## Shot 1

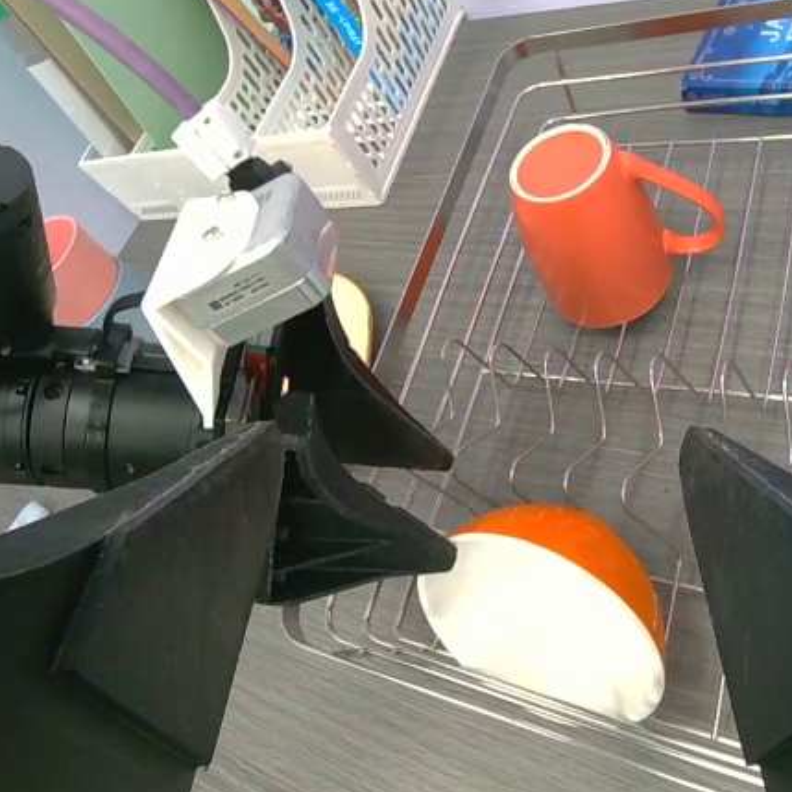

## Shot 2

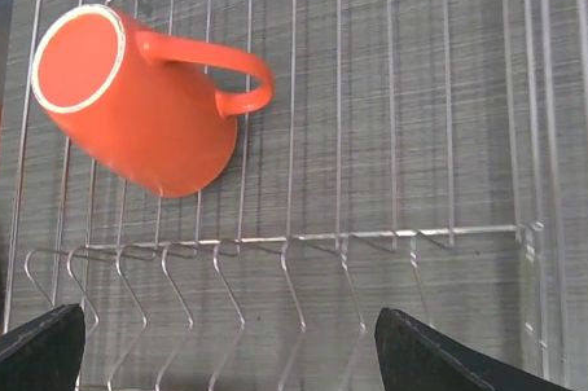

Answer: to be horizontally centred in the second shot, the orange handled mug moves right.
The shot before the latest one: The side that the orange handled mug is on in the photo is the right.
